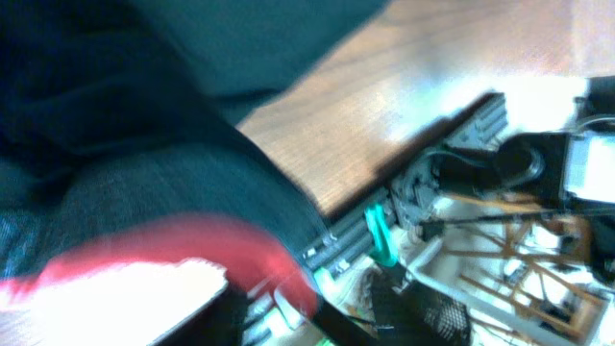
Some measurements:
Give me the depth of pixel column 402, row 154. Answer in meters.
0.405 m.
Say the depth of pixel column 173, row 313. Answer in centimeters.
26.5 cm.
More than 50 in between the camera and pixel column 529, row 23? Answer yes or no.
No.
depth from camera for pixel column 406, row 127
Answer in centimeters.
40.2 cm.
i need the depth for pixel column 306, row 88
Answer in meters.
0.307 m.
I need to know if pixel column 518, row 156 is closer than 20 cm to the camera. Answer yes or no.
No.
